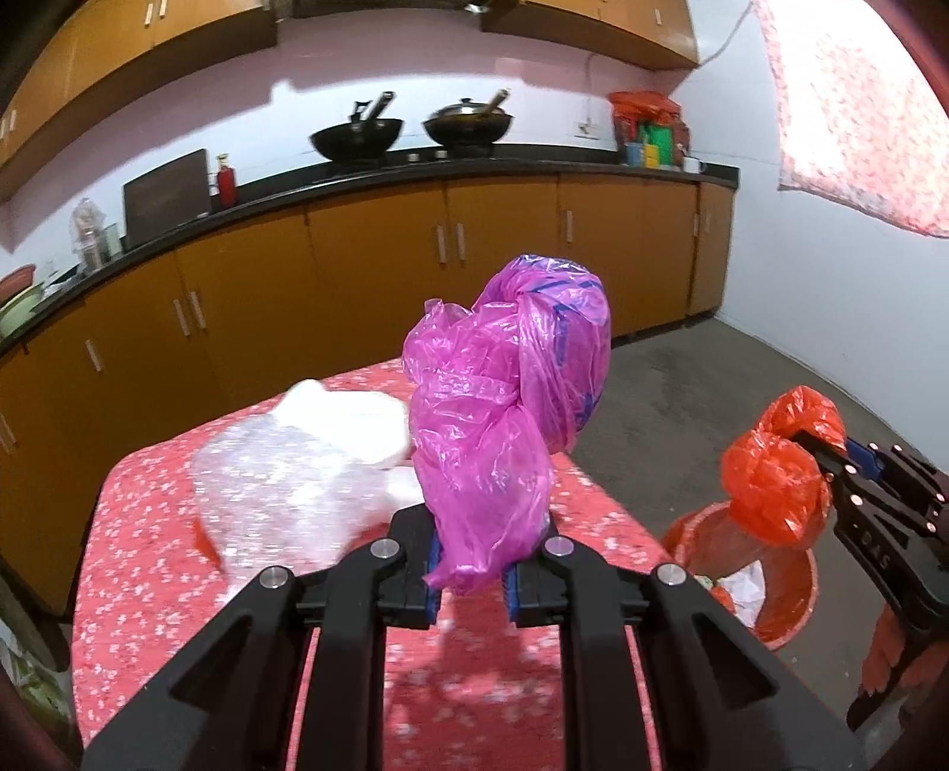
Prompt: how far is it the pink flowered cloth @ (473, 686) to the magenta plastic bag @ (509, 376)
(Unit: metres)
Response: 0.188 metres

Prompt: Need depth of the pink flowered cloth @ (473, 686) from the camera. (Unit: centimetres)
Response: 16.1 centimetres

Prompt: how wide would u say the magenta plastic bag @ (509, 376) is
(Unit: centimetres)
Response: 5.5 centimetres

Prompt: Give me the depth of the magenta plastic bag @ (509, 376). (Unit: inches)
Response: 4.2 inches

